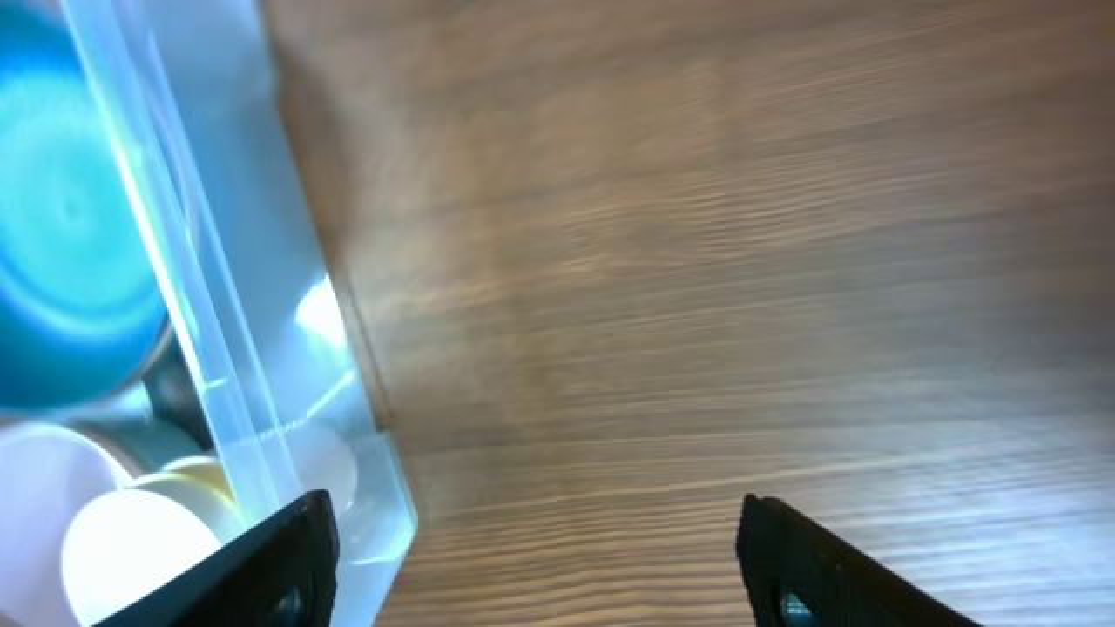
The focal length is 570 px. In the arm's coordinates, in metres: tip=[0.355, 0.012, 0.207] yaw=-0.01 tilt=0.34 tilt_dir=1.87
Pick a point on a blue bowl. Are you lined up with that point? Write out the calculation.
Blue bowl: at (82, 310)
Going straight down, the gripper lands at: (597, 334)
Gap right in the image ≈ -0.297 m
Gap up in the image ≈ 0.010 m
Image right, in the arm's axes = (cos(yaw), sin(yaw)) = (cos(-0.01), sin(-0.01)) = (1.000, -0.010)
Image up, in the arm's axes = (-sin(yaw), cos(yaw)) = (0.010, 1.000)
Move = gap right × image right + gap up × image up = -0.297 × (1.000, -0.010) + 0.010 × (0.010, 1.000) = (-0.297, 0.013) m
Target = tip + move = (0.355, 0.012) + (-0.297, 0.013) = (0.058, 0.025) m
Distance to move = √((-0.297)² + 0.013²) = 0.297 m
Lined up (within 0.02 m)? 0.297 ≥ 0.02, so no
